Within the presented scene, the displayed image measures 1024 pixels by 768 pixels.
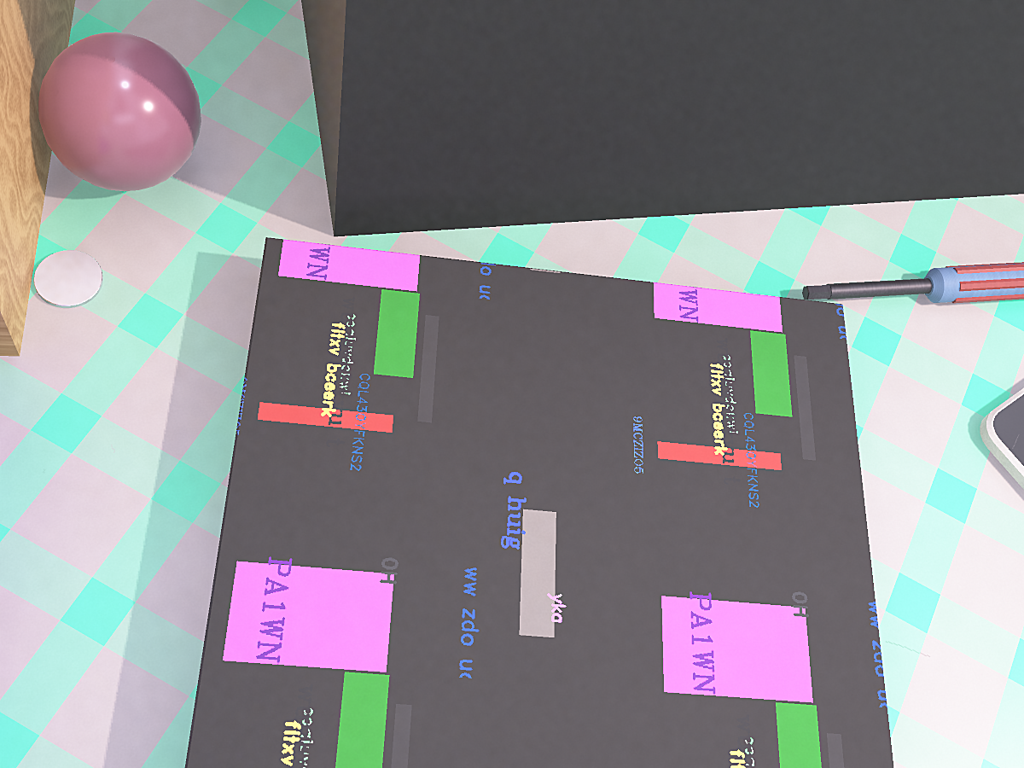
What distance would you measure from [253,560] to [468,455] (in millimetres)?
78

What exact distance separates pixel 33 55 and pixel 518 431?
0.719ft

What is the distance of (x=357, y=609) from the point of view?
372 mm

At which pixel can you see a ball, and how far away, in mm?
[119, 111], 412 mm

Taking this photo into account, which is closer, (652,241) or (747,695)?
(747,695)

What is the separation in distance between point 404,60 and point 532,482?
0.471ft

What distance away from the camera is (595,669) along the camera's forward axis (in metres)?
0.376

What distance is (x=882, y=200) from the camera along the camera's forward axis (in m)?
0.514

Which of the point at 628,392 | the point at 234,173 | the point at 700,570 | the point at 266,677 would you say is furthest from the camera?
the point at 234,173

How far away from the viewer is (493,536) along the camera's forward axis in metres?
0.390

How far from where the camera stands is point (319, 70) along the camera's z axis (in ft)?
1.505

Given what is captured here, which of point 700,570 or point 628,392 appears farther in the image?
point 628,392

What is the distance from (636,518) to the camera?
0.401 m

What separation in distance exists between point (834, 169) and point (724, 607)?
195mm

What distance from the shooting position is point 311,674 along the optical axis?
1.184ft

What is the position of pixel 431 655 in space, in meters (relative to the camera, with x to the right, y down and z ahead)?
(-0.025, 0.084, 0.369)

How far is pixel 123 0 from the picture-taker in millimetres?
499

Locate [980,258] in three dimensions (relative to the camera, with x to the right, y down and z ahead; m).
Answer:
(0.200, -0.054, 0.510)
